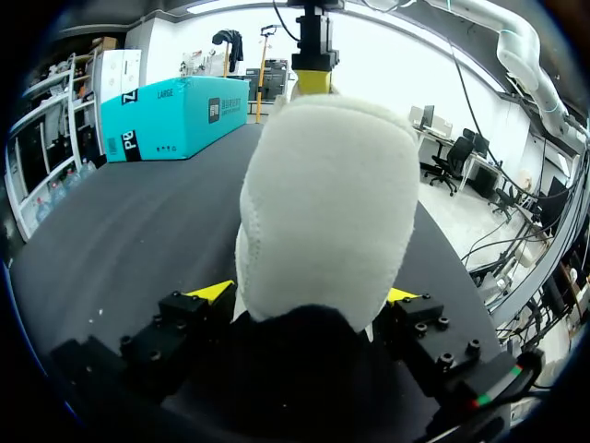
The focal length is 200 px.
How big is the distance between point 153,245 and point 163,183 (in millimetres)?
135

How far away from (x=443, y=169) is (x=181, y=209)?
3.380 meters

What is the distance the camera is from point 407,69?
218.2 cm

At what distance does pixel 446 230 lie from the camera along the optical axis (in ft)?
5.234

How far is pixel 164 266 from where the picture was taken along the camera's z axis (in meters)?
0.125

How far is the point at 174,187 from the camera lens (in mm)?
223

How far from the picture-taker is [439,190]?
8.089 feet

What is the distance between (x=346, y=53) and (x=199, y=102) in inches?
119.11

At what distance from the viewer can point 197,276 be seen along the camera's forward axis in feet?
0.413

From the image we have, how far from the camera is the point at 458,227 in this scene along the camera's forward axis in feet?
5.516

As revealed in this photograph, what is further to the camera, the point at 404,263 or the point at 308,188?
the point at 404,263

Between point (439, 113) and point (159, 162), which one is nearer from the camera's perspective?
point (159, 162)

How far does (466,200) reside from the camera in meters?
2.384

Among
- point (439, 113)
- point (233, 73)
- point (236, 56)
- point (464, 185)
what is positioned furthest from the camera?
point (464, 185)

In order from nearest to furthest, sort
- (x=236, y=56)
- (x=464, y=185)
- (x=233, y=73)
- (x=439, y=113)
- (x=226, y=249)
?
(x=226, y=249)
(x=236, y=56)
(x=233, y=73)
(x=439, y=113)
(x=464, y=185)

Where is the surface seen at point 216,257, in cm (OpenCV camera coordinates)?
(-6.9, 3.5, 14.4)

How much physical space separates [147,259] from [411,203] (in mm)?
187

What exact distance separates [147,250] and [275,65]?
2.789m

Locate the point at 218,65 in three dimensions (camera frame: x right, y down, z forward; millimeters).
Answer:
(-1179, -2119, 1965)

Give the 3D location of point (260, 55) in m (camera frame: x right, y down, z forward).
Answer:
(-0.580, -2.228, 1.994)

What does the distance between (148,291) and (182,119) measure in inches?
11.11

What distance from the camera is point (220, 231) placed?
17.0cm

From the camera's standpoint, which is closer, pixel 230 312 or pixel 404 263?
pixel 230 312
